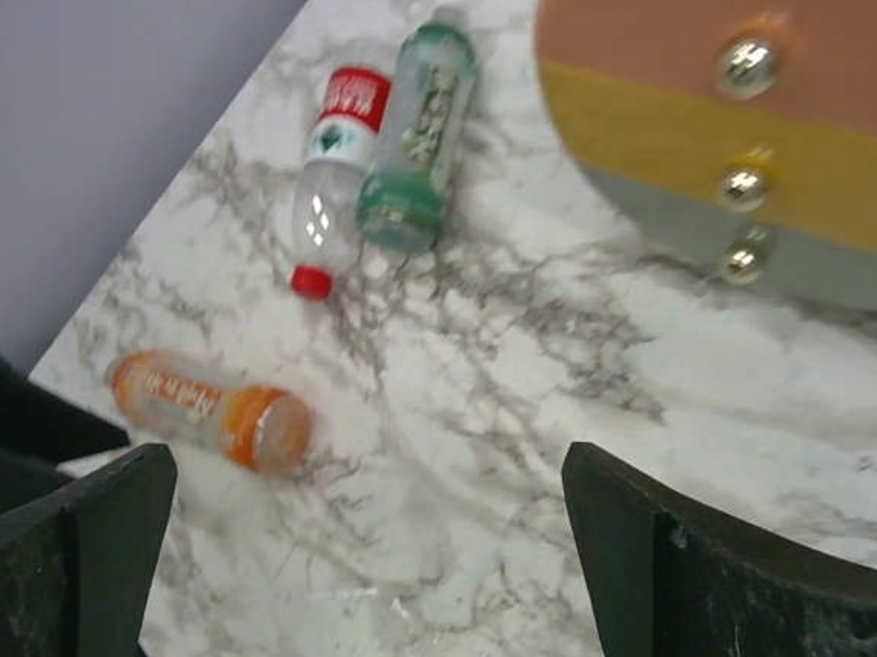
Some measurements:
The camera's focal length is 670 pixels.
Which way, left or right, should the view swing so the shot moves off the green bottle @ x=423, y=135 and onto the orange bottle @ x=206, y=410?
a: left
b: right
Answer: a
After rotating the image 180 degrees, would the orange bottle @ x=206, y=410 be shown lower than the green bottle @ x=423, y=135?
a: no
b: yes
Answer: a
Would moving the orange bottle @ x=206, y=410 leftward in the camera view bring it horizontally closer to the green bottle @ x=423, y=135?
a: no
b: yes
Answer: a
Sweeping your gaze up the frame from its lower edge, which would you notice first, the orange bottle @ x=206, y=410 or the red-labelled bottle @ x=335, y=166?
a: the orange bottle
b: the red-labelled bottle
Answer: a
